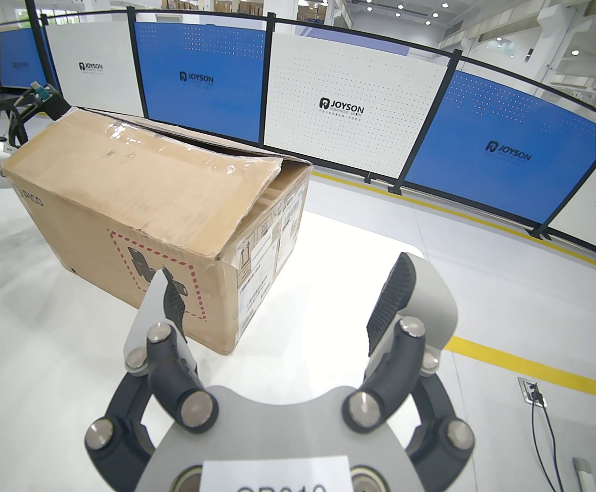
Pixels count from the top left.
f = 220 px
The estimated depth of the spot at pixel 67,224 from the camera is 0.23 metres.
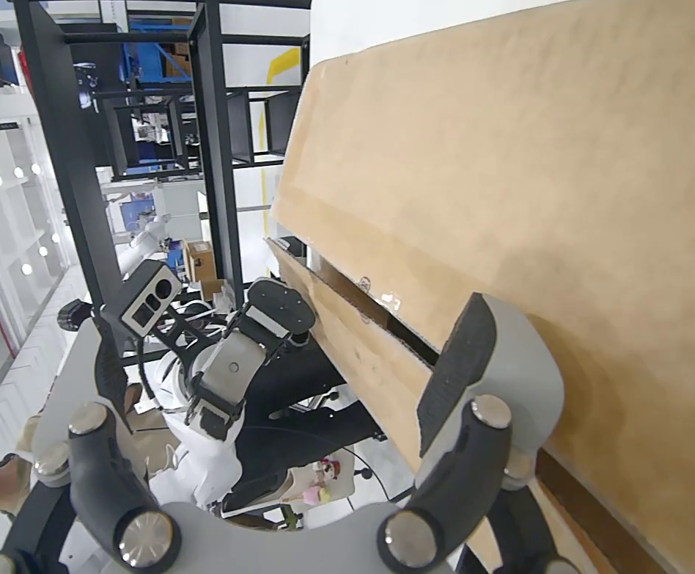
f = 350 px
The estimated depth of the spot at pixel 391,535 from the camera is 0.06 metres.
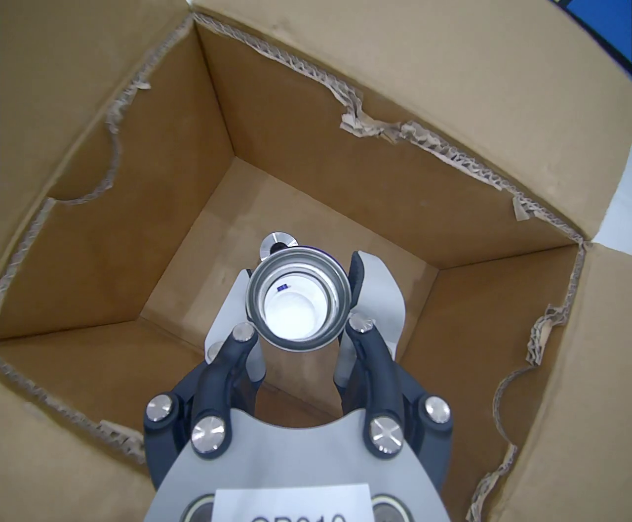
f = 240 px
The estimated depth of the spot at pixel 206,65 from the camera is 0.17 metres.
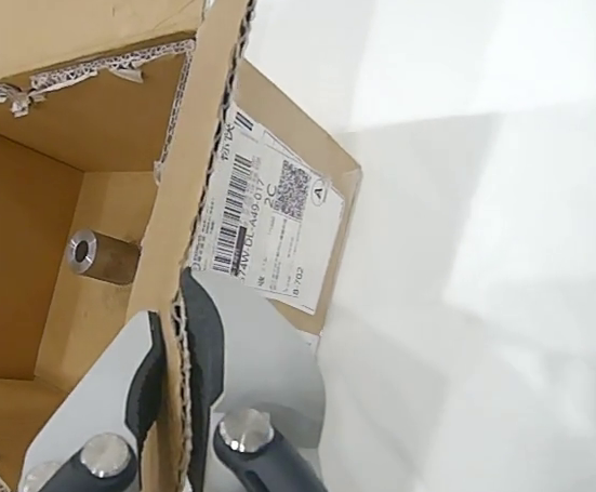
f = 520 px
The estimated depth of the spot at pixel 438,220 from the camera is 0.32 metres.
